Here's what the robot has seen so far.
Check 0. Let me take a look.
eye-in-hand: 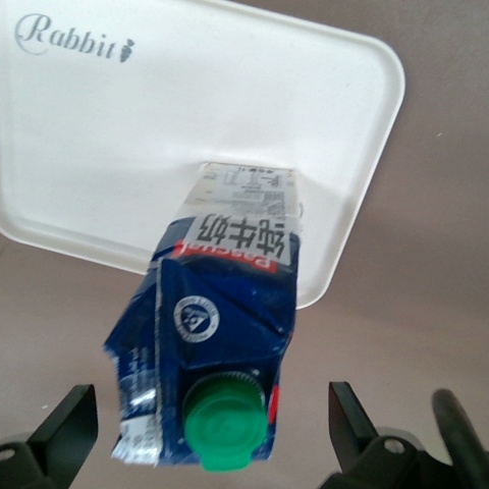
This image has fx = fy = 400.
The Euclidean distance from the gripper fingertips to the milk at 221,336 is 0.032 meters.
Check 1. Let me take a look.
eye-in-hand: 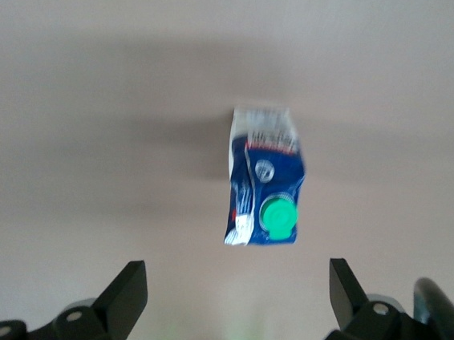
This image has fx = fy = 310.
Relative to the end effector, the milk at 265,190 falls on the right.
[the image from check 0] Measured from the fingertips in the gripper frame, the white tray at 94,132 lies 0.098 meters left, 0.130 meters up and 0.153 meters forward.
